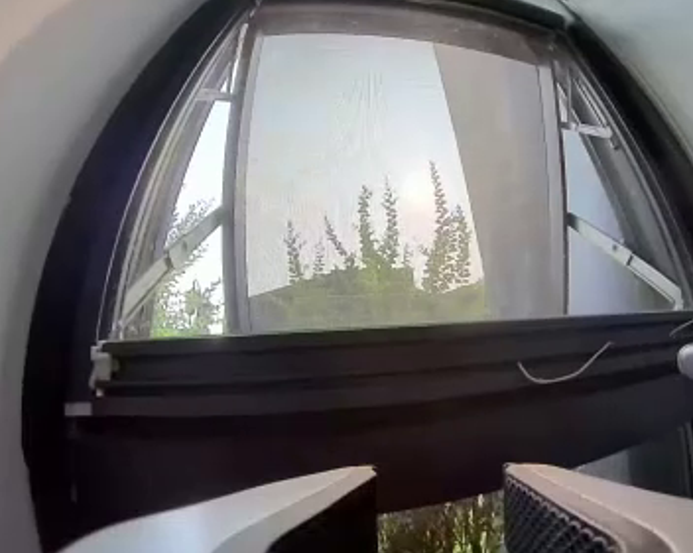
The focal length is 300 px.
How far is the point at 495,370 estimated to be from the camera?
0.189m

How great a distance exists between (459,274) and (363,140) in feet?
1.072

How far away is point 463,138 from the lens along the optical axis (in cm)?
58.0

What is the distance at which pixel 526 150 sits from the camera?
57.9 cm

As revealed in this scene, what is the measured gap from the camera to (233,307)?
22.02 inches

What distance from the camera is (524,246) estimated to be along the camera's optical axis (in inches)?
22.30

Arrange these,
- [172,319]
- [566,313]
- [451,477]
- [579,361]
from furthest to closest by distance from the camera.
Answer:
[566,313] → [172,319] → [579,361] → [451,477]

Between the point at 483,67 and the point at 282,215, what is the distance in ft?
1.824

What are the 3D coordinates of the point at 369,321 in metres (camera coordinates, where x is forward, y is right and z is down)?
(0.564, 0.041, 0.085)

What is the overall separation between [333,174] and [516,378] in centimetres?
50.1

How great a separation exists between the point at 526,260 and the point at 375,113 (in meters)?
0.443

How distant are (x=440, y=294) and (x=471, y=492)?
441mm

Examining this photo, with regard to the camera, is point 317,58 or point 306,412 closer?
point 306,412

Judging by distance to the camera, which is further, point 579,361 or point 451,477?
point 579,361

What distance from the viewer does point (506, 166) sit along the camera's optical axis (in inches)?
22.73

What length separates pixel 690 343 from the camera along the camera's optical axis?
186 mm

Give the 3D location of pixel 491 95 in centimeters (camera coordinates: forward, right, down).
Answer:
(58.5, 29.6, -42.8)

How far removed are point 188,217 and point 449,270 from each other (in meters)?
0.457

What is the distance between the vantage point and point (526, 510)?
60 mm

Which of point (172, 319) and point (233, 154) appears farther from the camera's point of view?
point (233, 154)

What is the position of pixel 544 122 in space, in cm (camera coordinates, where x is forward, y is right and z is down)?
(57.2, 43.2, -38.7)

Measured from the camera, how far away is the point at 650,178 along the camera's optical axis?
294mm

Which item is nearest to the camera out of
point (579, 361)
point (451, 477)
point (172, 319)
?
point (451, 477)
